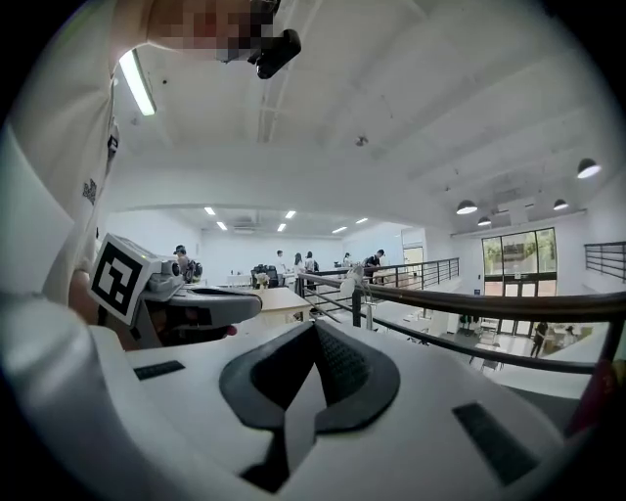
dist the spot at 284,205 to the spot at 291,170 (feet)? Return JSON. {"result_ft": 2.4}
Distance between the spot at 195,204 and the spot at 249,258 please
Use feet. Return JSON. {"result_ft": 14.2}
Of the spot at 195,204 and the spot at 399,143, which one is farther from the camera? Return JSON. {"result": "spot at 399,143"}
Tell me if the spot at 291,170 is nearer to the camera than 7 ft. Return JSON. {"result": false}
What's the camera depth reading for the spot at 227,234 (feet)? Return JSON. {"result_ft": 19.1}
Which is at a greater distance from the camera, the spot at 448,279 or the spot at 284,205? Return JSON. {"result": "spot at 448,279"}
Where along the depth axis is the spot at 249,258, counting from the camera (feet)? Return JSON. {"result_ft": 19.9}
